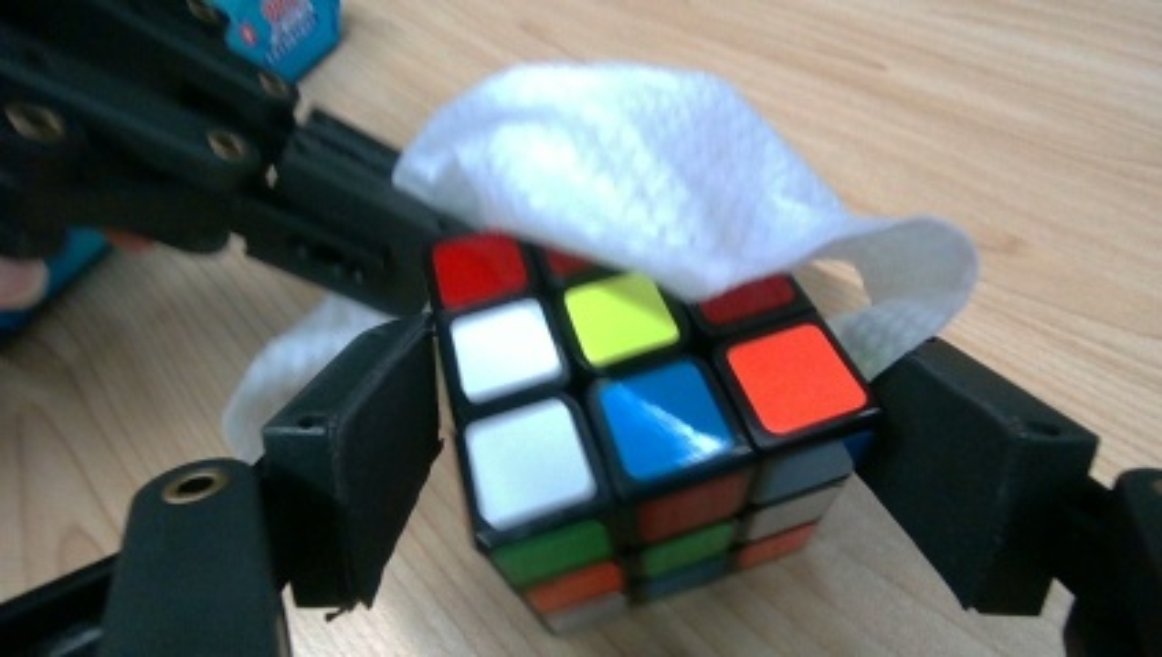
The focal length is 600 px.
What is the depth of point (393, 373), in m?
0.075
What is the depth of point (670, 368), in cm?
7.4
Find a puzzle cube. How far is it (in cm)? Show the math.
Location: (659, 417)
Edges: (456, 443), (859, 377)
Size in the image = √((859 - 456)² + (443 - 377)²) = 408 px
Actual size ≈ 5.0 cm
Depth = focal length · actual size / size in the image = 600 · 5.0 / 408 = 7.4 cm
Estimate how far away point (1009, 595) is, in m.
0.067
